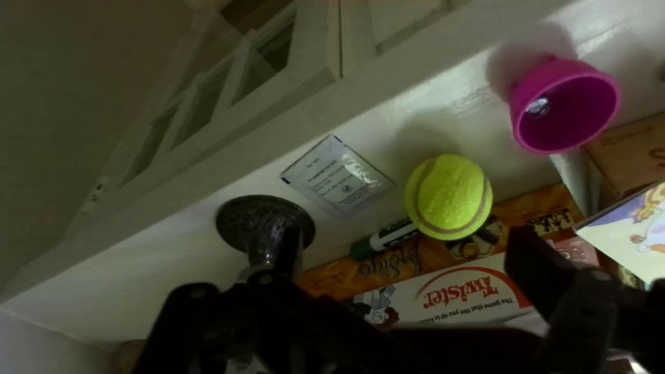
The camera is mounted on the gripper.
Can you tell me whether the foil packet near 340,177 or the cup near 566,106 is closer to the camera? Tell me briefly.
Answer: That would be the cup.
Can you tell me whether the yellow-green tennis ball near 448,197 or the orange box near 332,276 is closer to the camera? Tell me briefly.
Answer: That would be the yellow-green tennis ball.
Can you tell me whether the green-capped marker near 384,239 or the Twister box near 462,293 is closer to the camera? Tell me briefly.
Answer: That would be the Twister box.
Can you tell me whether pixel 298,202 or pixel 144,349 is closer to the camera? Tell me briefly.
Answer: That would be pixel 144,349.
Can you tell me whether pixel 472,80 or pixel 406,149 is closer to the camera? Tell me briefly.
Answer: That would be pixel 472,80.
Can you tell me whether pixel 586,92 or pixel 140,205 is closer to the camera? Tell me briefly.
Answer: That would be pixel 586,92.
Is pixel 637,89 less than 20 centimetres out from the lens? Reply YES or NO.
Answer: NO
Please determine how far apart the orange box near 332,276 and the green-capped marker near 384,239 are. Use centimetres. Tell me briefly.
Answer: Around 7.5 centimetres.
